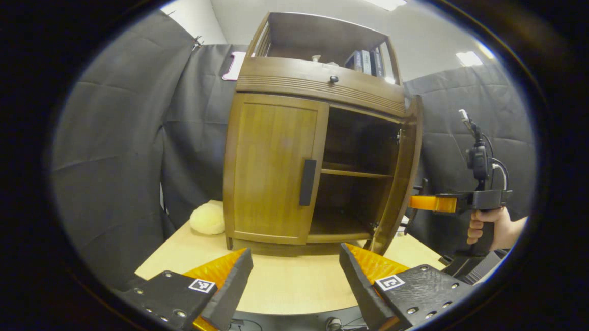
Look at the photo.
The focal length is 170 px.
Prompt: Depth of the point at (213, 270) from the viewer (inches)? Tell me briefly.
Response: 3.1 inches, roughly.

Prompt: Which has the larger distance to the camera, the point at (378, 272) or the point at (188, 108)? Tell me briefly.
Response: Looks like the point at (188, 108).

Prompt: If I'm looking through this camera, how far away is the point at (187, 101) (inches)? Tell me briefly.
Response: The point at (187, 101) sits about 26.8 inches away.

Prompt: I want to know how far the point at (209, 81) is from the camera. I need it in inches. Tell me briefly.
Response: The depth is 27.3 inches.

Prompt: Range to the point at (185, 95) (inches)? Tell me briefly.
Response: About 26.4 inches from the camera.

Prompt: Along the viewing direction, how far away is the point at (194, 121) (inches)? Tell me briefly.
Response: That's 28.0 inches.

